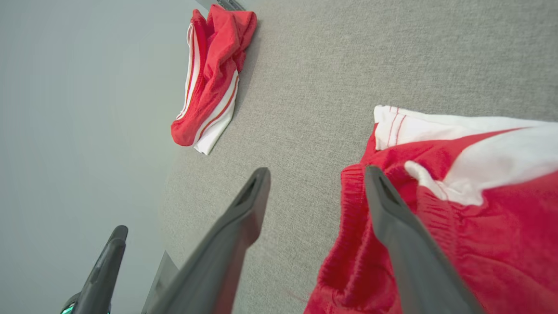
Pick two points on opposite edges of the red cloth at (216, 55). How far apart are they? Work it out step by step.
Actual span ≈ 17.7 cm
Edge pixels: (202, 133), (225, 10)
Span in pixels = sqrt((225 - 202)^2 + (133 - 10)^2) = 125 px
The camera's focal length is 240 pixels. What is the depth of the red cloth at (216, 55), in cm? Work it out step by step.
Depth = focal length * actual span / span in pixels = 240 * 17.7 / 125 = 34.0 cm
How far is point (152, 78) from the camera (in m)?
0.771
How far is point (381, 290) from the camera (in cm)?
12.7
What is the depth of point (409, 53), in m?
0.193
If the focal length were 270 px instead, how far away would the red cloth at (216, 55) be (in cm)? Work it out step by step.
Depth = focal length * actual span / span in pixels = 270 * 17.7 / 125 = 38.2 cm
